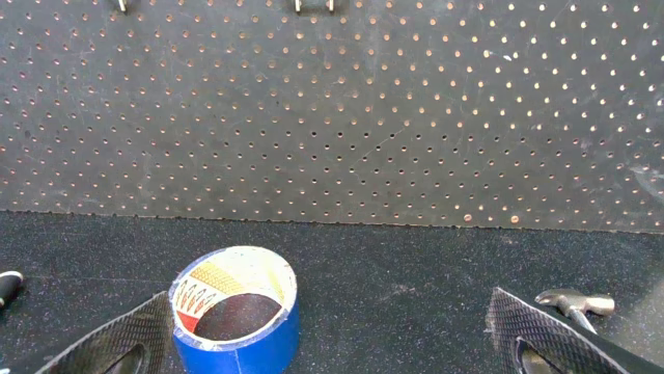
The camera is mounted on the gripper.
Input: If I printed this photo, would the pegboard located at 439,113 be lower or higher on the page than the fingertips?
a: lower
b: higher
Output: b
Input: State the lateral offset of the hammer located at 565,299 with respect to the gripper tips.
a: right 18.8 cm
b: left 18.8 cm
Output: a
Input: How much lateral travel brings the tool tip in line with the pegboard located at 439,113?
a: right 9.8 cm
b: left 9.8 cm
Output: a
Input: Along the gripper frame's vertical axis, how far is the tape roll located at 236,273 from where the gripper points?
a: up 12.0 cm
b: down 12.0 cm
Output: b
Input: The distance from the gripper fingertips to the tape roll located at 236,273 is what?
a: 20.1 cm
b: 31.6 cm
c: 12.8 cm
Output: a
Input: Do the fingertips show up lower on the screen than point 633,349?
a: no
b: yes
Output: a
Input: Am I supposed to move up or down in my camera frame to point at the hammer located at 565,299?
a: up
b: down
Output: b
